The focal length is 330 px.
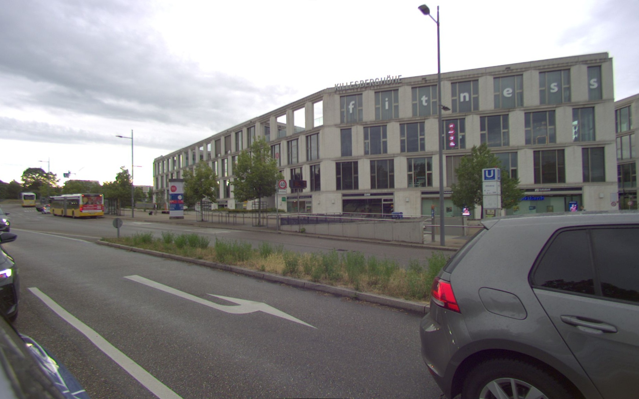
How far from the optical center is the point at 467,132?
1419 inches

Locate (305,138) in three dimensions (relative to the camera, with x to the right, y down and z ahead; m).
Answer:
(-1.17, -7.77, 43.94)

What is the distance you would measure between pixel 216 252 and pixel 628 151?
6958 cm

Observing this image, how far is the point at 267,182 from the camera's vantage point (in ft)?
82.3

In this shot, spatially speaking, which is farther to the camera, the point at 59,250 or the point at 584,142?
the point at 584,142

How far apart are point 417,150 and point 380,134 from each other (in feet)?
15.2

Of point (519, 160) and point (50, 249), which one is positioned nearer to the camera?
point (50, 249)

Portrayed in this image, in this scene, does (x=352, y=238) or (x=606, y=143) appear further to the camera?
(x=606, y=143)

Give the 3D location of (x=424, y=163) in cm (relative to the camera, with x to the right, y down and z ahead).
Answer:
(1282, -396, 3866)

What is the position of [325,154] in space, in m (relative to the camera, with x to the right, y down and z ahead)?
(1.35, -5.25, 40.69)

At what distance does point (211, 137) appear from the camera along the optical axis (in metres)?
66.5

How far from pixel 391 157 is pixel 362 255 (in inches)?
1117

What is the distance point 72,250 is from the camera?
1152 centimetres

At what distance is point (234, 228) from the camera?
23713 millimetres

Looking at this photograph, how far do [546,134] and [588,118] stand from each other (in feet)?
19.4

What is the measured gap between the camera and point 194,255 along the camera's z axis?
921cm

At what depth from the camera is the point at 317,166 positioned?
4150 cm

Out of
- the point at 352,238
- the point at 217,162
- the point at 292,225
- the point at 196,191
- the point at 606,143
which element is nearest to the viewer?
the point at 352,238

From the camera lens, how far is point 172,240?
1238 cm

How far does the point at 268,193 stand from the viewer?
26.0m

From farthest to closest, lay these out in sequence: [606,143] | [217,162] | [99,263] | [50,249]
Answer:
[217,162] → [606,143] → [50,249] → [99,263]

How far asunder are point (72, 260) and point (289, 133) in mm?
38745

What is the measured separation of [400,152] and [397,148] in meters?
0.58
